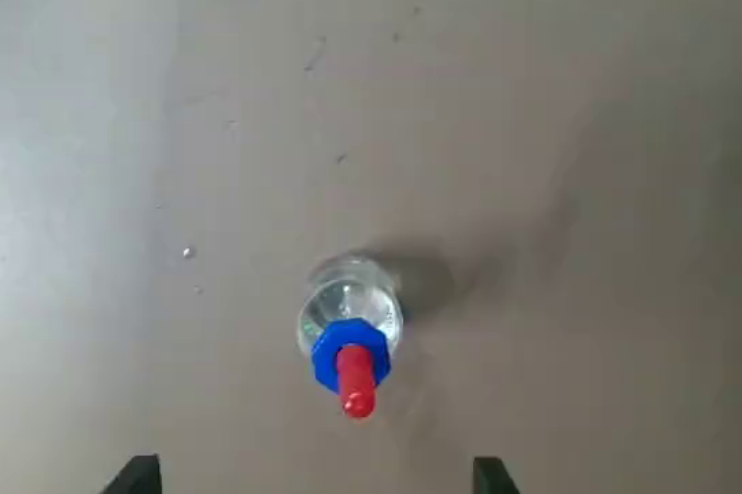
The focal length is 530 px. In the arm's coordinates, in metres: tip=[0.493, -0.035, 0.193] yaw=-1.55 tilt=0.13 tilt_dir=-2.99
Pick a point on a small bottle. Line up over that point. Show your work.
Small bottle: at (350, 325)
Spot straight below the gripper: (328, 354)
Error right in the picture: about 0.009 m
Error up in the picture: about 0.013 m
Picture right, in the arm's axes = (cos(yaw), sin(yaw)) = (cos(-1.55), sin(-1.55)) = (0.021, -1.000)
Picture up, in the arm's axes = (-sin(yaw), cos(yaw)) = (1.000, 0.021)
Move = error right * picture right + error up * picture up = 0.009 * (0.021, -1.000) + 0.013 * (1.000, 0.021) = (0.013, -0.009) m
Goal = tip + move = (0.493, -0.035) + (0.013, -0.009) = (0.506, -0.044) m
Length of the move = sqrt(0.013^2 + (-0.009)^2) = 0.016 m
Lined up already (within 0.02 m)? 0.016 < 0.02, so yes
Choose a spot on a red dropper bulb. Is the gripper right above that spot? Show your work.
Red dropper bulb: at (355, 371)
Spot straight below the gripper: (328, 354)
Error right in the picture: about 0.012 m
Error up in the picture: about 0.001 m
Picture right, in the arm's axes = (cos(yaw), sin(yaw)) = (cos(-1.55), sin(-1.55)) = (0.021, -1.000)
Picture up, in the arm's axes = (-sin(yaw), cos(yaw)) = (1.000, 0.021)
Move = error right * picture right + error up * picture up = 0.012 * (0.021, -1.000) + 0.001 * (1.000, 0.021) = (0.001, -0.012) m
Goal = tip + move = (0.493, -0.035) + (0.001, -0.012) = (0.494, -0.047) m
Length of the move = sqrt(0.001^2 + (-0.012)^2) = 0.012 m
Lined up (within 0.02 m)? 0.012 < 0.02, so yes
